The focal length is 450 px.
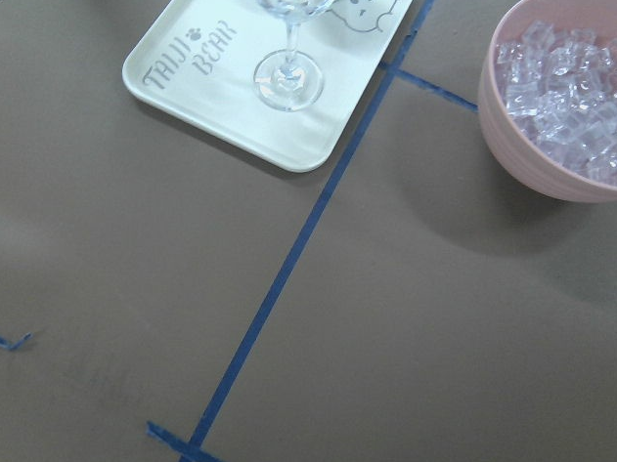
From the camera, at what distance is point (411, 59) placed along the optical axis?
48.5cm

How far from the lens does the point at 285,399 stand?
14.56 inches

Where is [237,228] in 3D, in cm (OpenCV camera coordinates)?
(-6.5, -0.3, 41.3)

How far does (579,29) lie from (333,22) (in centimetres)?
24.1

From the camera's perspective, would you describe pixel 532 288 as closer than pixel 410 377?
No

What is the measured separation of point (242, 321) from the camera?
387mm

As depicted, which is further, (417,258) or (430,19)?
(430,19)

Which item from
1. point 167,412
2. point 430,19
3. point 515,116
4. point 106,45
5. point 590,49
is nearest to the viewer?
point 167,412

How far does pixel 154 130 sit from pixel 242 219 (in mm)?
125

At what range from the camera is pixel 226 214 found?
41.7cm

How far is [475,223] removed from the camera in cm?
43.0

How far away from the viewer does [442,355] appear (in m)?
0.389

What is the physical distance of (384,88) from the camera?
0.471 m

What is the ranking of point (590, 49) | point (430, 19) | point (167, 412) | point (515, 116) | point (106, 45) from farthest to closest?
point (430, 19), point (106, 45), point (590, 49), point (515, 116), point (167, 412)

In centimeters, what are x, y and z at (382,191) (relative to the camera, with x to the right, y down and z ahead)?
(7.1, -3.7, 43.4)

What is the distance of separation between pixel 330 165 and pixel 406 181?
7.4cm

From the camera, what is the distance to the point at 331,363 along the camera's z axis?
0.381 metres

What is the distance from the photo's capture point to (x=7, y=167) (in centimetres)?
41.7

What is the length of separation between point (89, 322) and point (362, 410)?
23.7 cm

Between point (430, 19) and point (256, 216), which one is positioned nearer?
point (256, 216)

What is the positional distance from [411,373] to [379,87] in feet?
0.930

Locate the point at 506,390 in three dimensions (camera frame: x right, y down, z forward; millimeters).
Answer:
(168, 135, 383)

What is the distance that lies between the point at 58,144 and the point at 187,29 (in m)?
0.175
